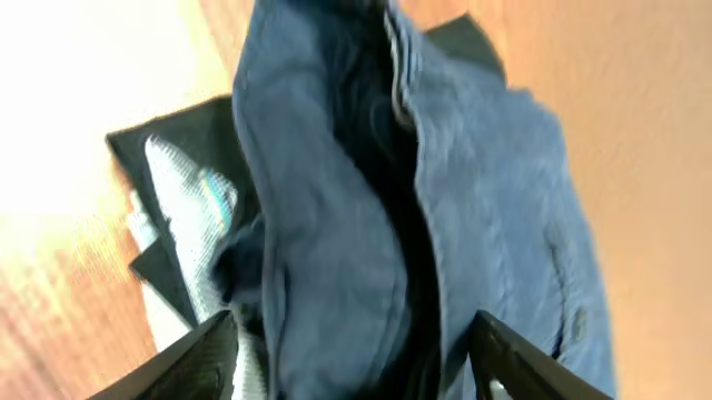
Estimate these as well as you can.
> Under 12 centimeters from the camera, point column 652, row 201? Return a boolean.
False
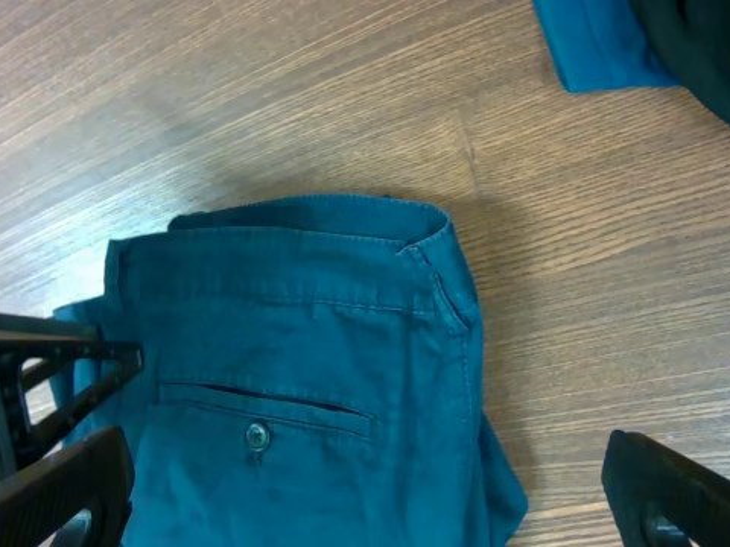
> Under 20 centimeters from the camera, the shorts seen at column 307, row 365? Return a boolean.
False
